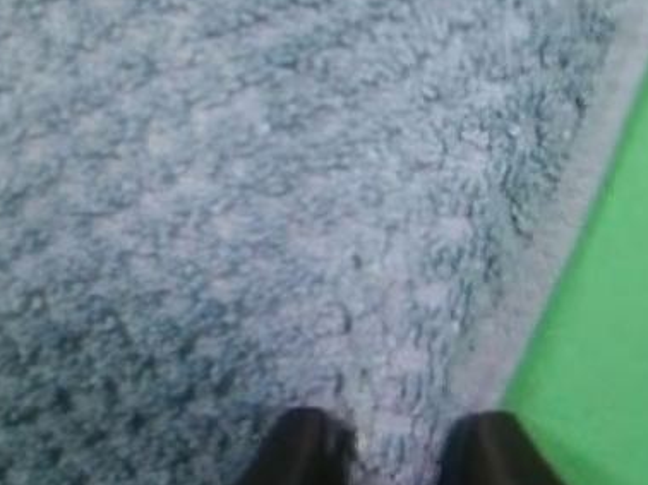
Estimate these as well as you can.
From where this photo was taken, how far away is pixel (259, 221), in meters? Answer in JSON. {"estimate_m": 0.123}
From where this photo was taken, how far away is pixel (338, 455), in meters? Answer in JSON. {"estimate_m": 0.119}
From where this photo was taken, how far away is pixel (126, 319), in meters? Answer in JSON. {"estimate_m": 0.127}
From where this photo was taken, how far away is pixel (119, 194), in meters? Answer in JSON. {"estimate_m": 0.126}
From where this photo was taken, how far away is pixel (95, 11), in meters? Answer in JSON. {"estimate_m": 0.125}
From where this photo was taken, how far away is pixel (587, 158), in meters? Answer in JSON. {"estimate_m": 0.116}
